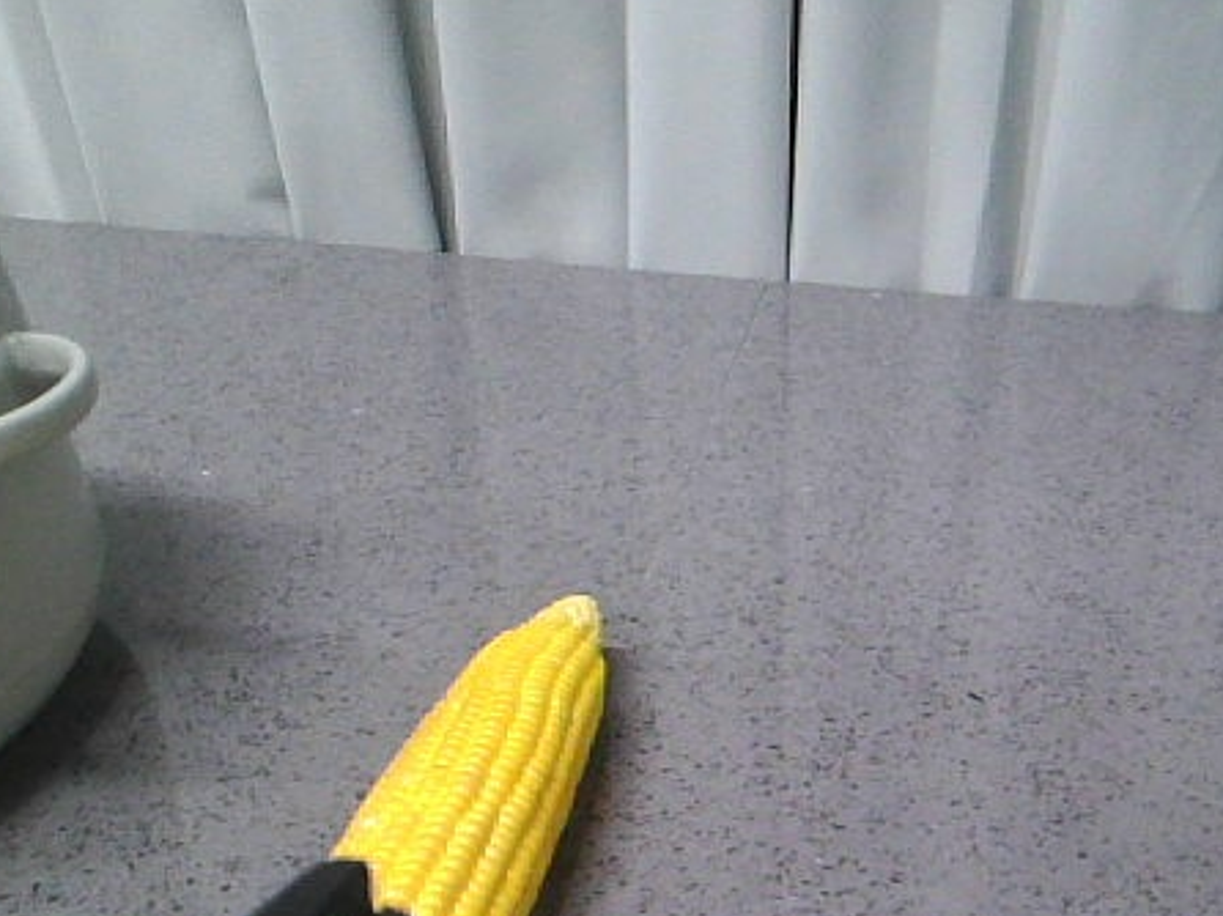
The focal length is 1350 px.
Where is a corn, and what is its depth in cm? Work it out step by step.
Position in the image: (464, 813)
Edge pixels: (371, 793), (546, 864)
Size in pixels = √((546 - 371)² + (864 - 793)²) = 189 px
Physical size ≈ 4.7 cm
Depth = focal length · physical size / size in pixels = 1350 · 4.7 / 189 = 33.6 cm
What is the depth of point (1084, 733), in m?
0.436
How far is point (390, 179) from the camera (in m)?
0.764
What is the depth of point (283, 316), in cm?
69.1
